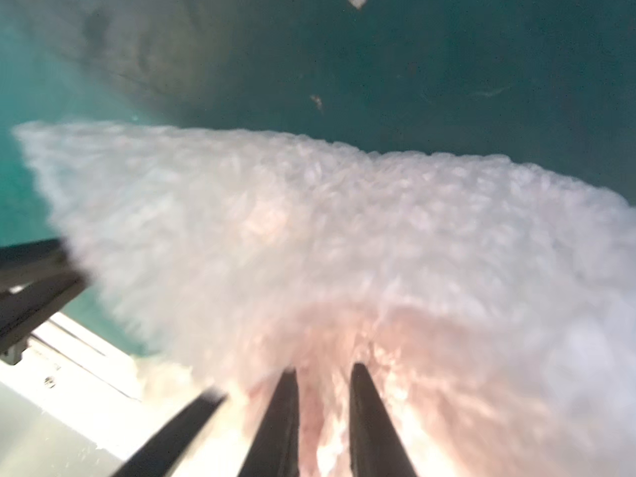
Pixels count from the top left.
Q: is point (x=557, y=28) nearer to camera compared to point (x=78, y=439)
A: Yes
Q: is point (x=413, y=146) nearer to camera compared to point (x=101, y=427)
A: Yes
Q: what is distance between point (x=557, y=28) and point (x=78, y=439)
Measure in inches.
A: Close to 17.3 in.
